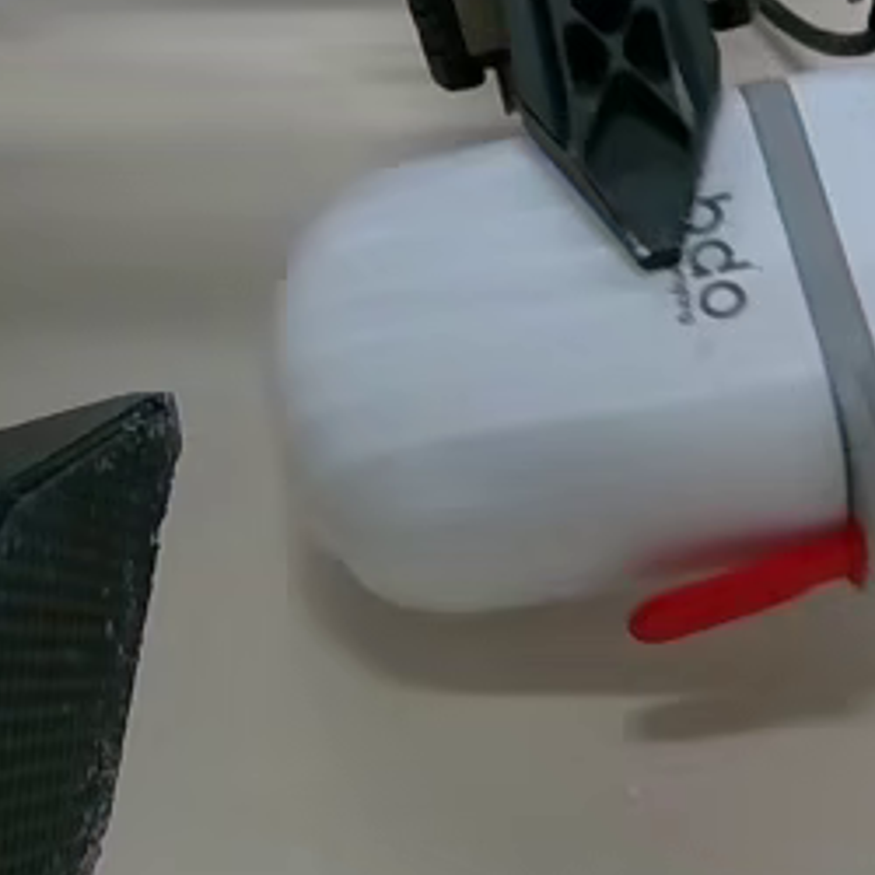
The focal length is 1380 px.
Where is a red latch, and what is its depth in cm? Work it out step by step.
Position in the image: (740, 593)
Edges: (635, 621), (863, 552)
Apparent size = sqrt((863 - 635)**2 + (621 - 552)**2) = 238 px
True size ~ 2.9 cm
Distance from the camera = focal length * true size / apparent size = 1380 * 2.9 / 238 = 16.8 cm
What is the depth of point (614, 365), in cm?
16.5
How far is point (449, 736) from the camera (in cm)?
16.1
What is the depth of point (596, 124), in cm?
18.1
